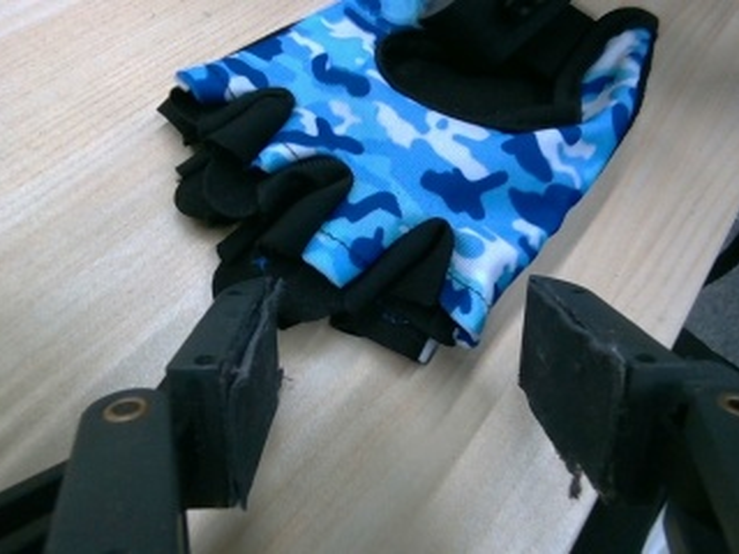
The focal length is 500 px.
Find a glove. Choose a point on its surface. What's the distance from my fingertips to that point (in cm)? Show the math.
Where the fingertips would meet: at (405, 310), depth: about 11.4 cm
Glove: at (405, 132), depth: about 12.5 cm
Ahead = object depth - fingertip depth = 12.5 - 11.4 = 1.1 cm
Right of the fingertips: about 0.1 cm
Down from the fingertips: about -4.4 cm
Distance = sqrt(ahead^2 + right^2 + down^2) = sqrt(1.1^2 + 0.1^2 + (-4.4)^2) = 4.5 cm
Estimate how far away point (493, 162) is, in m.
0.124
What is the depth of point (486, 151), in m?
0.125
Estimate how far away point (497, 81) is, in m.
0.146
